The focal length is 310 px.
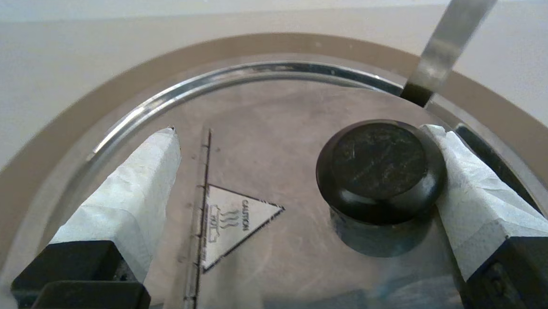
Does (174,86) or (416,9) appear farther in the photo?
(416,9)

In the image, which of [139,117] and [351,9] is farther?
[351,9]

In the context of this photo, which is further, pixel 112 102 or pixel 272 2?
pixel 272 2

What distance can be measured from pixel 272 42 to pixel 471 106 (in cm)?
14.2

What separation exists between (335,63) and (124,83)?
0.142m

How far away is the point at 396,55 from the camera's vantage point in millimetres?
218

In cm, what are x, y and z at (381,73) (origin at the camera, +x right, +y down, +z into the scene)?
(7.3, -5.4, 20.7)

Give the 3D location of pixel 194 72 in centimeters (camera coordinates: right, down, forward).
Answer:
(-5.3, -5.5, 20.6)

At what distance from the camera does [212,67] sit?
20.9 centimetres

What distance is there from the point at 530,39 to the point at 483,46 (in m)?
0.040

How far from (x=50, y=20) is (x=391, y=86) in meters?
0.281

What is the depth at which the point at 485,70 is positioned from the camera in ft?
0.722

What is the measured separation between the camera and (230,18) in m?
0.263

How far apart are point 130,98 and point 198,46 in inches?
2.73

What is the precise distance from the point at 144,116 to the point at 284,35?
12.5 centimetres

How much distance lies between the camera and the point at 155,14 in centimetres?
26.3

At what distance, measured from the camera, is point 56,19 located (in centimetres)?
25.7

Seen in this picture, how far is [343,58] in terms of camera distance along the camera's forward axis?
0.718 feet

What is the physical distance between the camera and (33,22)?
0.847 ft

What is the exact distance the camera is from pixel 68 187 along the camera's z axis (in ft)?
0.489

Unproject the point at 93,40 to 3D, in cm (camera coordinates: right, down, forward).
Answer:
(-14.3, -9.0, 24.0)
